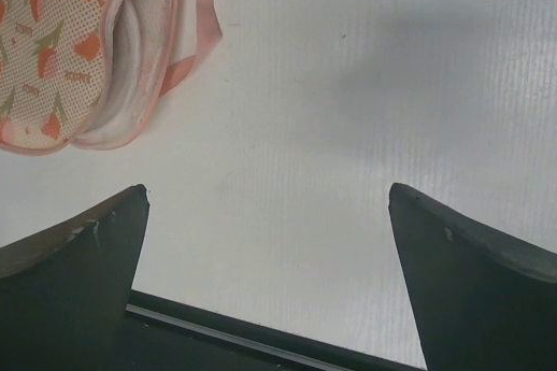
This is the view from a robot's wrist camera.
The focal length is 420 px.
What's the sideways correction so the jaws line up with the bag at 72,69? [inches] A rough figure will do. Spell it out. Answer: Left six inches.
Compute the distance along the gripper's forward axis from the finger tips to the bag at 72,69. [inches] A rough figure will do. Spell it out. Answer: Six inches.
